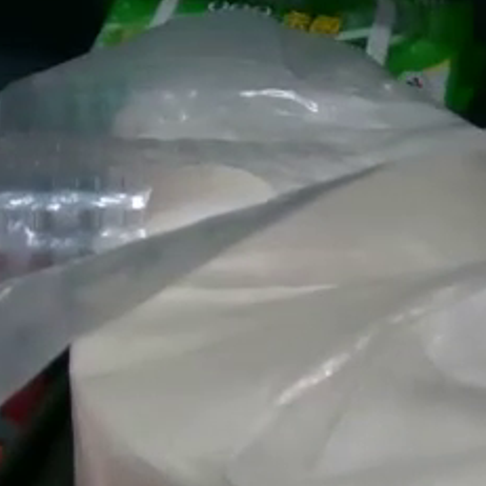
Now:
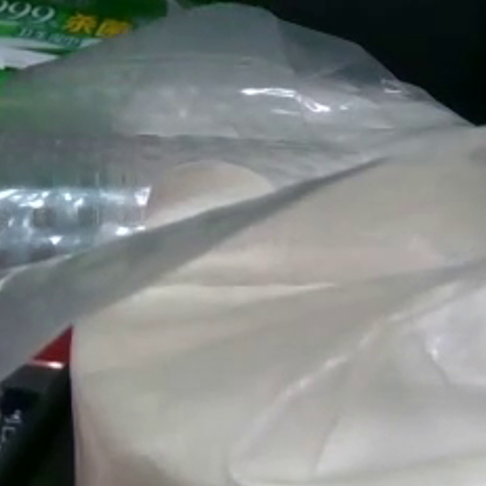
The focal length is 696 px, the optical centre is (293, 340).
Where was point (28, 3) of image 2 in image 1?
[246, 3]
